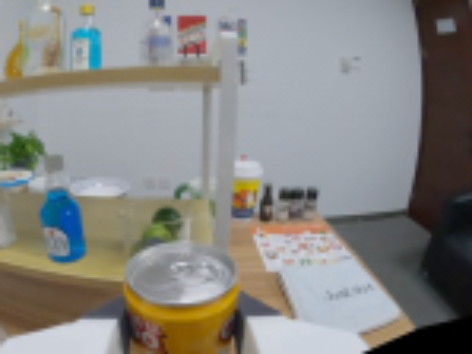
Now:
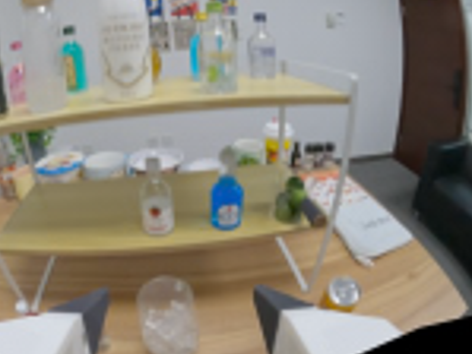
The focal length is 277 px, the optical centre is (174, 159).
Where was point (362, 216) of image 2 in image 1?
[331, 283]
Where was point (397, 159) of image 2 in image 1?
[410, 216]
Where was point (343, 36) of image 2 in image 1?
[359, 82]
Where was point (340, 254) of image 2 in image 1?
hidden
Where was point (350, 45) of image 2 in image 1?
[365, 92]
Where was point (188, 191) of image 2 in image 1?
hidden
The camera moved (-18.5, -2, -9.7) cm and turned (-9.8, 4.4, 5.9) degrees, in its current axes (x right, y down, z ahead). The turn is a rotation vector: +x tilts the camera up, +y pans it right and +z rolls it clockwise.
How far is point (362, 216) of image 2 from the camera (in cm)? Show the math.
In image 1: (331, 283)
Lens distortion: too large to triangulate
Depth ≈ 52.8 cm
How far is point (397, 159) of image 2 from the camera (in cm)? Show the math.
In image 1: (410, 216)
Lens distortion: too large to triangulate
Depth ≈ 233.9 cm
